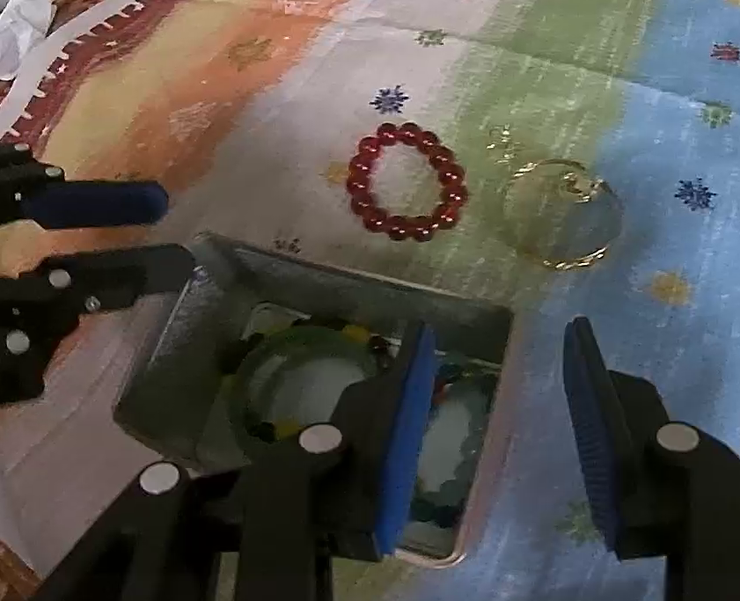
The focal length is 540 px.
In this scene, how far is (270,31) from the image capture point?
38.1 cm

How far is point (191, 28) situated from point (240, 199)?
0.211 m

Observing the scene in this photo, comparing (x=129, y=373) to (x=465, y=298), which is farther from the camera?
(x=129, y=373)

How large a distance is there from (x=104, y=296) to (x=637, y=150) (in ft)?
0.879

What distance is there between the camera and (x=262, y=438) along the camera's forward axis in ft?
0.821

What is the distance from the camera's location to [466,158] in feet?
0.959

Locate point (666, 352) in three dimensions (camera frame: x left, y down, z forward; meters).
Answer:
(-0.133, 0.028, 0.220)

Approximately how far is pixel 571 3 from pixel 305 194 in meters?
0.226

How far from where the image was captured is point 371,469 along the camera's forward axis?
0.277 feet

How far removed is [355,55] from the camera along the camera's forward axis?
1.132 feet

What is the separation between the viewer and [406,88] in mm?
322

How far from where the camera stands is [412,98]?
0.318 m

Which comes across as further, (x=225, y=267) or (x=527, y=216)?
(x=527, y=216)

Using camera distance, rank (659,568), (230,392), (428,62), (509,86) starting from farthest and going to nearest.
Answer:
1. (428,62)
2. (509,86)
3. (230,392)
4. (659,568)

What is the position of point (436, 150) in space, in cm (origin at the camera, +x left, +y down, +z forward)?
(-3.7, -8.5, 29.7)

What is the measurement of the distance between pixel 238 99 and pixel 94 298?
9.56 inches

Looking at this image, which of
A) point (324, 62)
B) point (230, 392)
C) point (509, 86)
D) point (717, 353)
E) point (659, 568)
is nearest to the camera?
point (659, 568)

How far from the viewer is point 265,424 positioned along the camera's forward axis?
254mm

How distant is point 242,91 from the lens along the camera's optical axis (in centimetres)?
35.7

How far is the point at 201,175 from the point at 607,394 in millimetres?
301

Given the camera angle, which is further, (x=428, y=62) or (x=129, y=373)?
(x=428, y=62)

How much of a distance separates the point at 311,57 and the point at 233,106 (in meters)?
0.065

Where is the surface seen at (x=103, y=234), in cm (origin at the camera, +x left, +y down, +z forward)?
(17.8, -3.5, 32.5)
